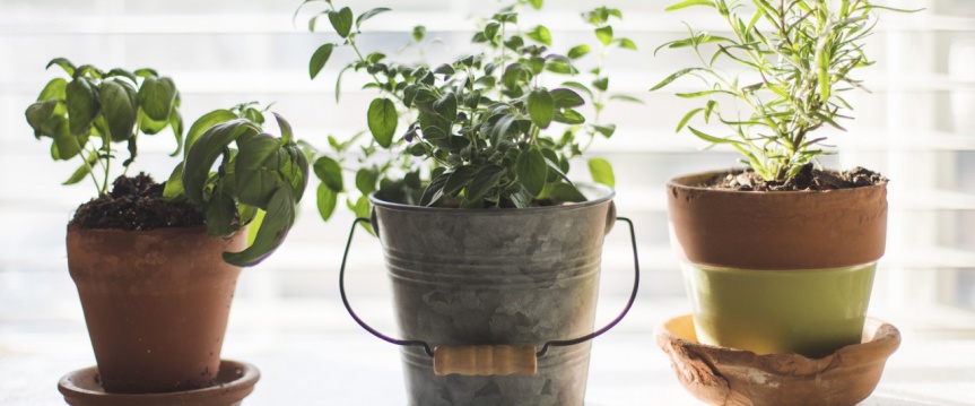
Let's figure out how wide the metal bucket handle is. [m] Number only.

0.158

Compare the real-world size of the terracotta rim of green pot near (775, 225) and the metal bucket rim near (582, 188). Which is larger?

metal bucket rim

How far is the metal bucket handle from where the picture was taken? [m] Number only.

0.897

depth from camera for the terracotta rim of green pot near (775, 225)
[m] Number only.

0.934

Quick one: depth of the metal bucket rim near (582, 188)? [m] Number only.

1.021

